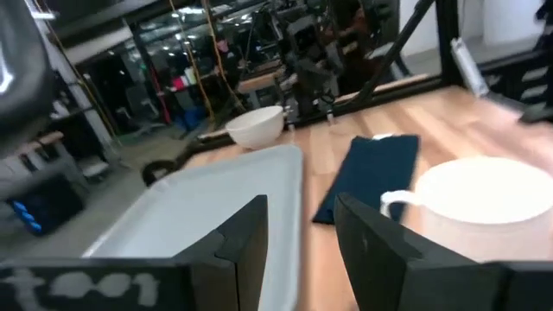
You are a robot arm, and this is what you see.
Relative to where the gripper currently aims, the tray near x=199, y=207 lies 15.7 centimeters to the left and 20.6 centimeters down.
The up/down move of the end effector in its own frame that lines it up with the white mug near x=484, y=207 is 4.2 centimeters down.
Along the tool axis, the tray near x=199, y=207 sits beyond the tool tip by 35.6 centimeters.
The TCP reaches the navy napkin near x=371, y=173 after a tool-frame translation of 13.3 centimeters to the right, 11.3 centimeters down and 30.3 centimeters forward.
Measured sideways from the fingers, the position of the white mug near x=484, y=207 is 13.2 centimeters to the right.
